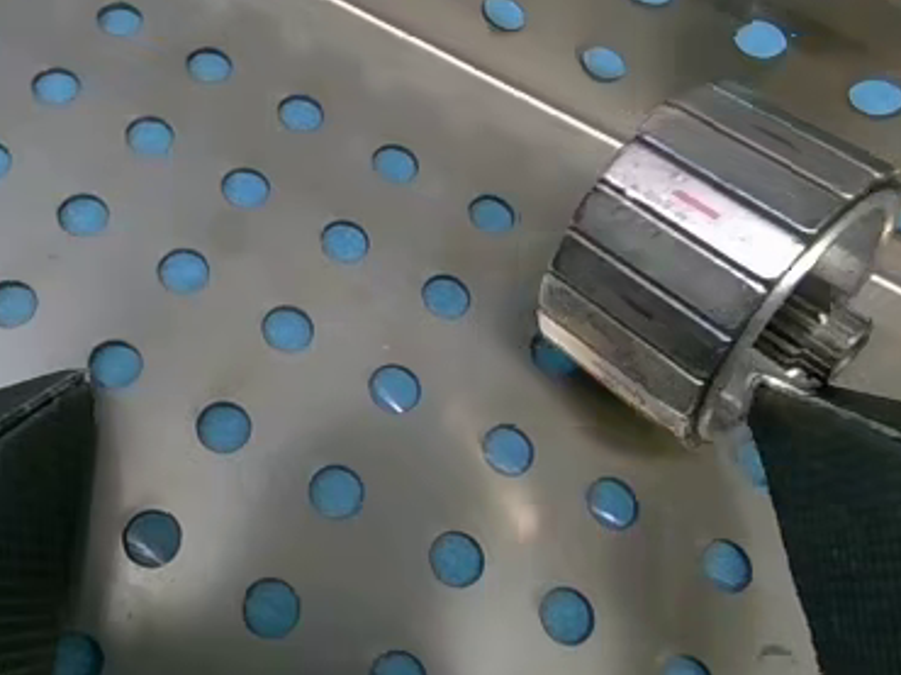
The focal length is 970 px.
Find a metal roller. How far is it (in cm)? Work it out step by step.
Pixel: (719, 264)
Edges: (648, 417), (799, 119)
Size in pixels = √((799 - 648)² + (417 - 119)²) = 334 px
Real size ≈ 3.4 cm
Depth = focal length · real size / size in pixels = 970 · 3.4 / 334 = 9.9 cm
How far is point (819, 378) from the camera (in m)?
0.10
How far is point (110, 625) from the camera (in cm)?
9.4
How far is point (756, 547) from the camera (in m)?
0.10
